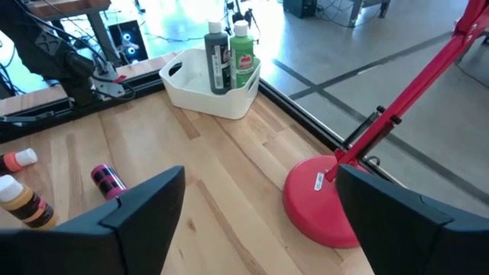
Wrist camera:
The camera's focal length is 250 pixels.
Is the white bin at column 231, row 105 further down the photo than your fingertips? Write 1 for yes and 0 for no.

0

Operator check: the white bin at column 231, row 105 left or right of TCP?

left

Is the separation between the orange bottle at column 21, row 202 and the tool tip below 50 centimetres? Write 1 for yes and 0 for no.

1

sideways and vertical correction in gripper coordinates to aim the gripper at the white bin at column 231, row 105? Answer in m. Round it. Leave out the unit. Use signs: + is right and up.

(-0.03, -0.06)

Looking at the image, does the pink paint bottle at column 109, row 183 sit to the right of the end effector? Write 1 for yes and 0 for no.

0

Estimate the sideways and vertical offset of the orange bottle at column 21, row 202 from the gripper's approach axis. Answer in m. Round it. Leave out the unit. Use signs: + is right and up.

(-0.30, -0.14)

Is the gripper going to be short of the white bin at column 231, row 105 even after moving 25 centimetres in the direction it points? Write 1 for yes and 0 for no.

1

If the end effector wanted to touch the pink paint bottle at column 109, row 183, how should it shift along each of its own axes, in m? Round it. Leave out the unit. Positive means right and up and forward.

(-0.21, -0.15, 0.23)

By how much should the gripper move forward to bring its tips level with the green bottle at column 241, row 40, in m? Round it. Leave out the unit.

0.42

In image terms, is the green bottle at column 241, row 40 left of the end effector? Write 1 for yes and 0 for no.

1

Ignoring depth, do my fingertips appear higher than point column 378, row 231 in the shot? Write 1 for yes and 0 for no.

1

